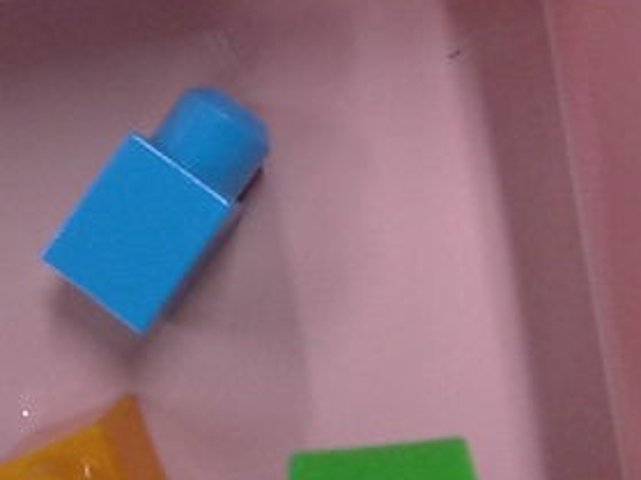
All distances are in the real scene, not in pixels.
The distance separating the point at <233, 150> and the point at <224, 357> is roughly 60 millimetres.
The depth at the point at <354, 240> is 288 millimetres.
The distance between the lens and the point at <233, 150> is 262 millimetres.
Relative to the camera, the point at <504, 166> sits at a depth of 285 millimetres.
The camera sees the point at <368, 219> at a depth of 287 millimetres.
Judging by eye, the point at <224, 357> is 290 millimetres from the camera.
The straight-line distance between the point at <504, 166> and the point at <354, 240> is 45 millimetres.
The 3D distance between the point at <368, 219> and the point at <194, 299> comes to 52 millimetres.
